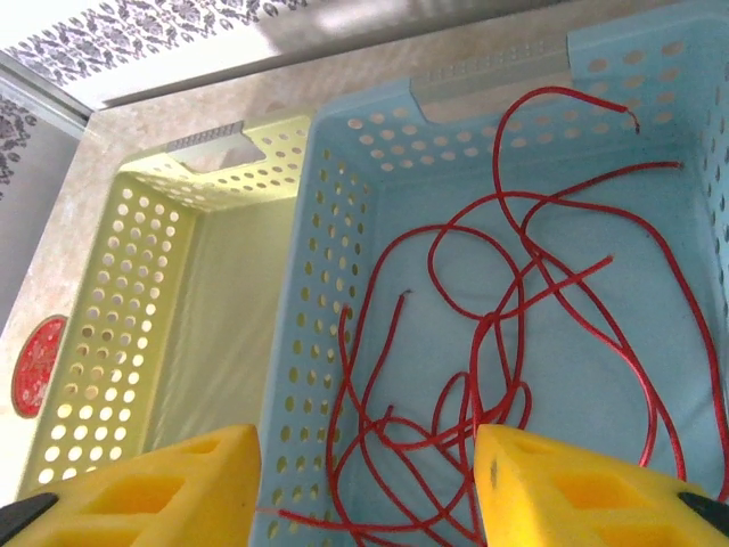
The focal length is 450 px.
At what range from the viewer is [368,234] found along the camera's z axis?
1.026 ft

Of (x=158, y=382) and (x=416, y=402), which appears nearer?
(x=416, y=402)

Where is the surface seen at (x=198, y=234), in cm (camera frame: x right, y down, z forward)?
(-15.7, -4.2, 42.3)

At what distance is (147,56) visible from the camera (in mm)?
519

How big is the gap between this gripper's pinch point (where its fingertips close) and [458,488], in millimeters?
179

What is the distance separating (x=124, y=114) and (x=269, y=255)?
37.4cm

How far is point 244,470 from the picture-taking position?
8.1 centimetres

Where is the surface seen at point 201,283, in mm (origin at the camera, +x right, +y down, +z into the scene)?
(-147, 4, 401)

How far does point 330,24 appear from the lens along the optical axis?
416 millimetres

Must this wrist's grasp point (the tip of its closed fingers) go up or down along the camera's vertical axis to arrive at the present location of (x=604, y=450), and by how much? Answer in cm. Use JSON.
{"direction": "down", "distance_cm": 5.0}

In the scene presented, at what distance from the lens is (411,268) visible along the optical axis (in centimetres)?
30.0

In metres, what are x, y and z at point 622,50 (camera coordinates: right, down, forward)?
(0.117, -0.103, 0.201)

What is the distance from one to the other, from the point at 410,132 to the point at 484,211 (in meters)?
0.069

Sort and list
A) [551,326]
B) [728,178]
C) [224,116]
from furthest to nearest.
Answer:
1. [224,116]
2. [551,326]
3. [728,178]

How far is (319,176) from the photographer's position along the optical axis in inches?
10.57

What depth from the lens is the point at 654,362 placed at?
22.1 cm

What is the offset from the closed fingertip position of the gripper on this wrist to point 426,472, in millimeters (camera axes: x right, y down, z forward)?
(35, 76, 162)

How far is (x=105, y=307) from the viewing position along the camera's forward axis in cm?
35.6

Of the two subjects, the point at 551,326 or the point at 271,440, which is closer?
the point at 271,440

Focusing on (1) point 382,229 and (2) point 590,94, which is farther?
(1) point 382,229

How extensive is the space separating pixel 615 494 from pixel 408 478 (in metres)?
0.207

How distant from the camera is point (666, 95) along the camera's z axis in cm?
21.7

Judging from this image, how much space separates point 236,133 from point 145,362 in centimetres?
21.0

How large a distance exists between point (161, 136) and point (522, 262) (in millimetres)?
446

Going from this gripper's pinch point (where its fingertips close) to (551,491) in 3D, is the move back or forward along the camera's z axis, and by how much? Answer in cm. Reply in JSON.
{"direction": "back", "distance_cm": 2.9}

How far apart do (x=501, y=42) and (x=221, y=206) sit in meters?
0.272

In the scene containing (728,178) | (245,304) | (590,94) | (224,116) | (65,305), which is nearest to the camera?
(728,178)
